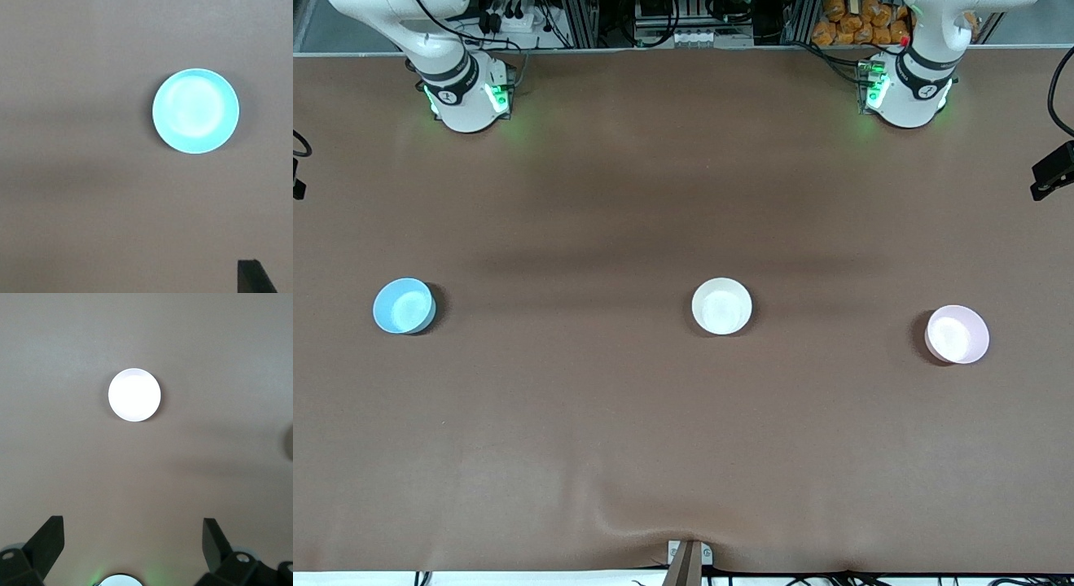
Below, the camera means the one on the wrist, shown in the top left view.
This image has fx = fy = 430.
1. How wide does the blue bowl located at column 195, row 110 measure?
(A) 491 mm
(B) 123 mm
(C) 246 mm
(B) 123 mm
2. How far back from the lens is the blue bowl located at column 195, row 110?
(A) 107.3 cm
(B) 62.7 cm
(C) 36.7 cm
(B) 62.7 cm
